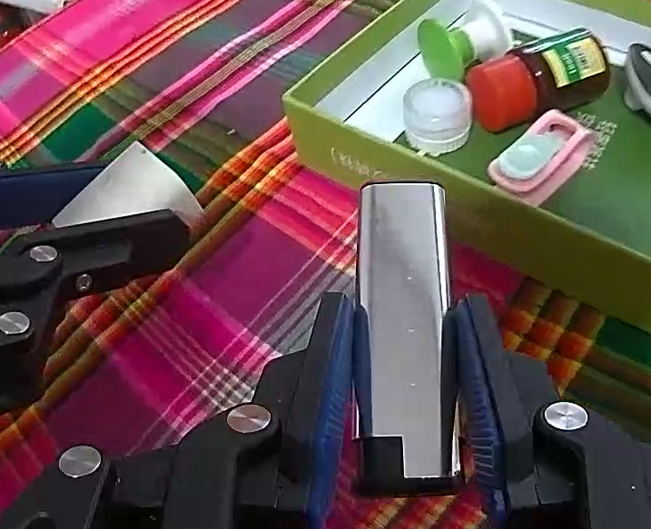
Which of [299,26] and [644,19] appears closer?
[644,19]

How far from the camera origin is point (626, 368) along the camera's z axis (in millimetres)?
152

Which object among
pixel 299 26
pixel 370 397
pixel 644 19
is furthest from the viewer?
pixel 299 26

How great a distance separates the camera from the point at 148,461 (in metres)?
0.081

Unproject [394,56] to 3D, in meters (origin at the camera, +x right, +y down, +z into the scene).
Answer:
(0.030, -0.093, 0.238)

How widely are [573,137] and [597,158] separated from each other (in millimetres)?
27

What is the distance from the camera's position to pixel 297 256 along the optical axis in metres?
0.199

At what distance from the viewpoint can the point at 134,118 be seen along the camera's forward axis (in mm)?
263

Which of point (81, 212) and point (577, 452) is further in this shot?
point (81, 212)

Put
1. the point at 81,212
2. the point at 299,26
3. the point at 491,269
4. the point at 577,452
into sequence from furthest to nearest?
the point at 299,26 > the point at 491,269 > the point at 81,212 > the point at 577,452

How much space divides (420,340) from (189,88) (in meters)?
0.206

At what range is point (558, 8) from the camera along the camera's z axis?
9.34 inches

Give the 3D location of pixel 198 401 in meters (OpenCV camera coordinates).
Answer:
(-0.041, 0.044, 0.173)

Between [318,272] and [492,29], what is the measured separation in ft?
0.417

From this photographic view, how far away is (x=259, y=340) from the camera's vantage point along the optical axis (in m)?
0.183

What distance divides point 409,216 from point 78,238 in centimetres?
8.3

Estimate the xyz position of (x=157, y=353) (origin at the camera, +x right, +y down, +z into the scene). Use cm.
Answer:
(-5.8, 3.2, 18.5)

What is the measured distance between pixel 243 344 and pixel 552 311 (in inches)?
3.95

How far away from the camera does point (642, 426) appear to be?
0.141 metres

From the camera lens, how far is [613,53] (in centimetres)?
23.1

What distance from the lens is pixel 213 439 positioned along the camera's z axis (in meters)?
0.080

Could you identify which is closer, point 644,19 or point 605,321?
point 605,321

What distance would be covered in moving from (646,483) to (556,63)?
0.570 feet
